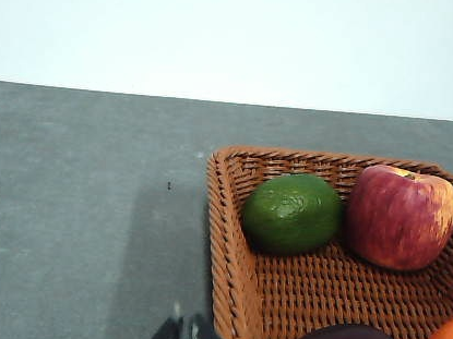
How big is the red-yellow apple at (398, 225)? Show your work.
Actual size ≈ 6.8 cm
Edge pixels: (389, 267), (410, 171)
Size in the image = √((410 - 389)² + (267 - 171)²) = 98 px
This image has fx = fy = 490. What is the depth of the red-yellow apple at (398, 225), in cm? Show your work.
Depth = focal length × actual size / size in the image = 490 × 6.8 / 98 = 34.0 cm
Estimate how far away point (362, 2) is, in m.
0.66
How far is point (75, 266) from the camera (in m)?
0.35
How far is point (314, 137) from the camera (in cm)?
63.2
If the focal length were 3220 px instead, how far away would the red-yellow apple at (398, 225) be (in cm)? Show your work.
Depth = focal length × actual size / size in the image = 3220 × 6.8 / 98 = 223.4 cm
